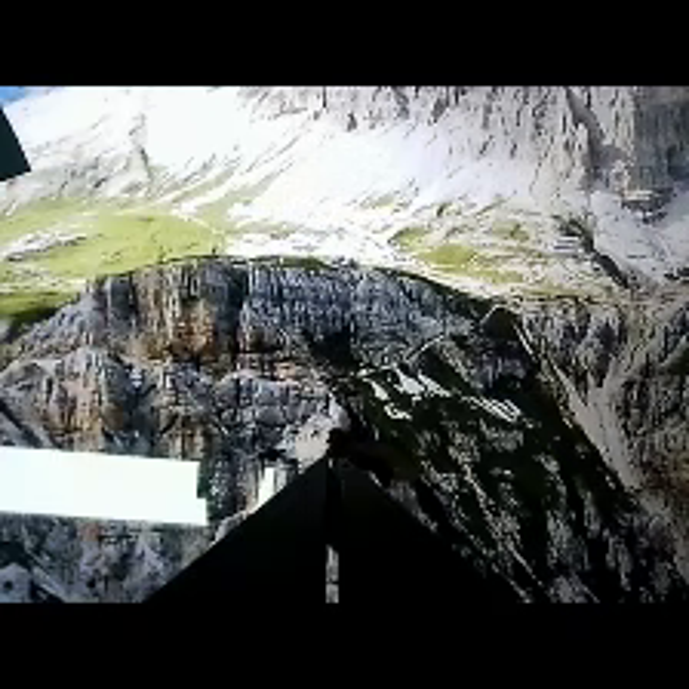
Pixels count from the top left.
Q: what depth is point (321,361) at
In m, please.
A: 0.482
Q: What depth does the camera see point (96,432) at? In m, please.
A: 0.467
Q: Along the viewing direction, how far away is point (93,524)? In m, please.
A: 0.468
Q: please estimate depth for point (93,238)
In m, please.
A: 0.470
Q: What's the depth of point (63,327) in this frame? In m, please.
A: 0.467
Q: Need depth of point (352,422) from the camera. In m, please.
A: 0.484
